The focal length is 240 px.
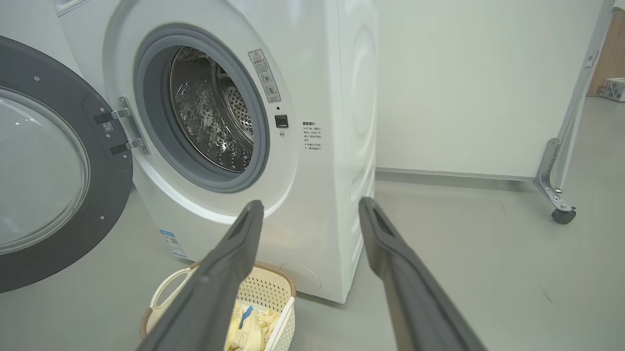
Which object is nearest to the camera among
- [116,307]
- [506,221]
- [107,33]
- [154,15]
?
[154,15]

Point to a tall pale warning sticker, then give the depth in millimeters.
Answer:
[264, 74], 380 millimeters

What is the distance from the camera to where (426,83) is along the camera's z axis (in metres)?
0.863

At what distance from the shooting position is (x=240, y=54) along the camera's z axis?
0.379m

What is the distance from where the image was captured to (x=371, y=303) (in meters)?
0.599

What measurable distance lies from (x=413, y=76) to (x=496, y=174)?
19.75 inches

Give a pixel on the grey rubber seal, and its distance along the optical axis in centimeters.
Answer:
(151, 121), 53.4 centimeters

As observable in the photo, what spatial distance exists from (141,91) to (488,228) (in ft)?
3.397

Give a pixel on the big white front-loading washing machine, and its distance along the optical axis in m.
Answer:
[342, 146], 0.415 m

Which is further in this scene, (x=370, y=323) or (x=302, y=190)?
(x=370, y=323)

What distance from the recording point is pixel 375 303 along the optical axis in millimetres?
598

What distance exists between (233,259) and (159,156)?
616 millimetres

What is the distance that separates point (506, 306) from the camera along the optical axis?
553 millimetres

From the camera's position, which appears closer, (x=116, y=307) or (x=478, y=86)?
(x=116, y=307)

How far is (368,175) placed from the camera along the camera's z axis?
2.308 feet

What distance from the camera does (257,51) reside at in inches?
14.41

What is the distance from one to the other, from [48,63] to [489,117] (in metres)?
1.192

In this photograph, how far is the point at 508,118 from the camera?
2.714ft

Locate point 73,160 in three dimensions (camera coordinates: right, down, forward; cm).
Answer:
(-47.2, -2.9, 46.3)

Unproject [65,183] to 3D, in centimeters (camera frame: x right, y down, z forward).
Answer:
(-48.7, 1.8, 46.0)
